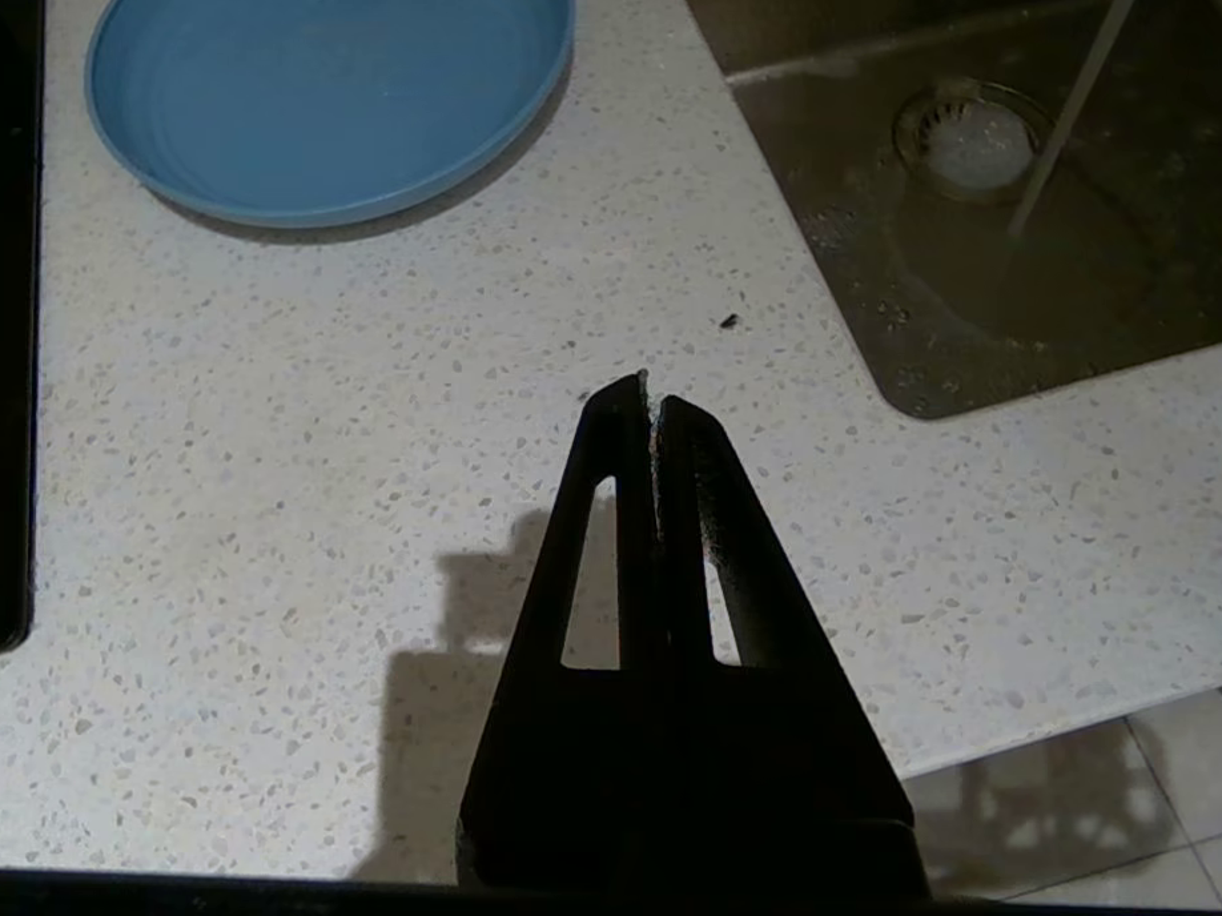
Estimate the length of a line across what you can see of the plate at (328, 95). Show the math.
Physical span ≈ 18.7 cm
Opposite edges: (85, 95), (558, 95)
Span in the image = 558 − 85 = 473 px
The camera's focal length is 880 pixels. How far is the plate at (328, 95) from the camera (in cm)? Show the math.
Depth = focal length × physical span / span in the image = 880 × 18.7 / 473 = 34.8 cm
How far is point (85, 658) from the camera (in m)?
0.276
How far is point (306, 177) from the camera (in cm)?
34.9
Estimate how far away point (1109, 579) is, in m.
0.263
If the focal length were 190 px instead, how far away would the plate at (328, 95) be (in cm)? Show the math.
Depth = focal length × physical span / span in the image = 190 × 18.7 / 473 = 7.5 cm
